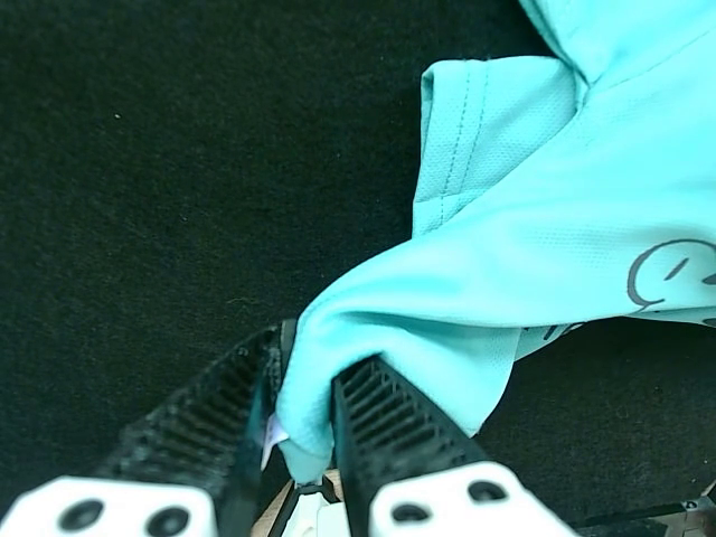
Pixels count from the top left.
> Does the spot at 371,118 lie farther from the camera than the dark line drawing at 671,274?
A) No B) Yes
B
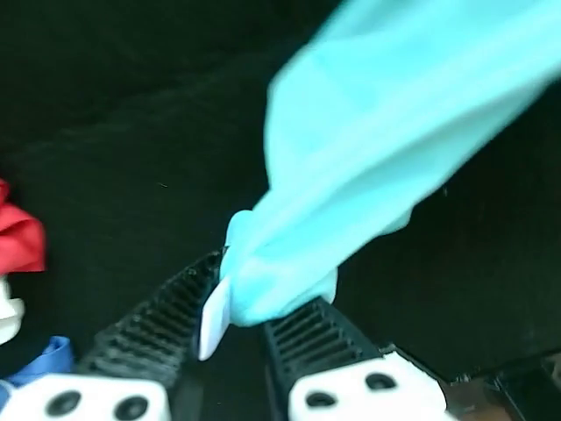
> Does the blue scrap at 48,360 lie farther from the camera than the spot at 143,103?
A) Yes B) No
A
